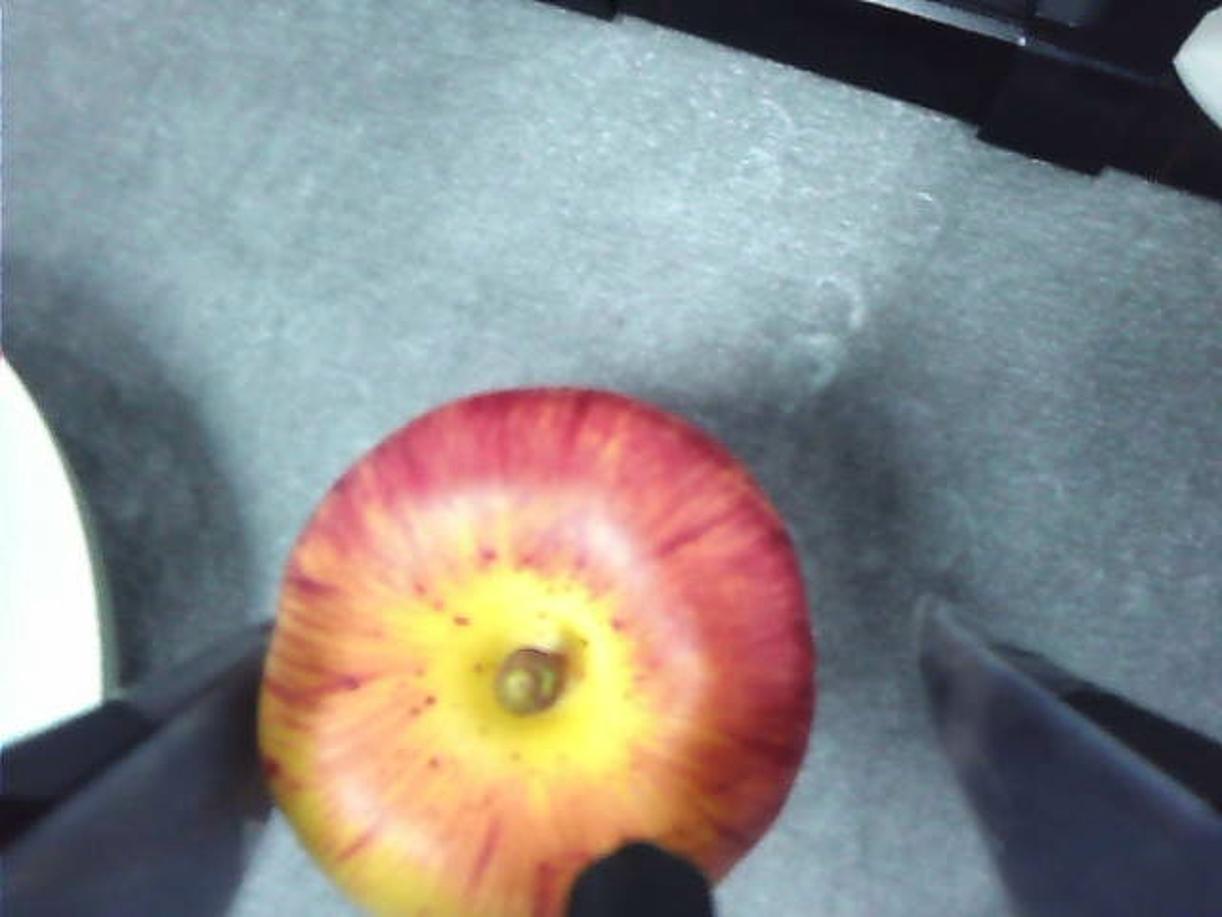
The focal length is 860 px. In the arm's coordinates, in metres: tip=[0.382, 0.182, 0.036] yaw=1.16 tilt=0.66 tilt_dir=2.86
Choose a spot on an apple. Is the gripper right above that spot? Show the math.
Apple: pixel (537, 660)
Where the gripper would land: (625, 622)
Gap right in the picture: about -0.005 m
Gap up in the picture: about -0.008 m
Picture right, in the arm's axes = (cos(yaw), sin(yaw)) = (cos(1.16), sin(1.16)) = (0.399, 0.917)
Picture up, in the arm's axes = (-sin(yaw), cos(yaw)) = (-0.917, 0.399)
Move = gap right * picture right + gap up * picture up = -0.005 * (0.399, 0.917) + (-0.008) * (-0.917, 0.399) = (0.005, -0.008) m
Target = tip + move = (0.382, 0.182) + (0.005, -0.008) = (0.387, 0.174) m
Distance to move = sqrt(0.005^2 + (-0.008)^2) = 0.009 m
Lined up (within 0.02 m)? 0.009 < 0.02, so yes
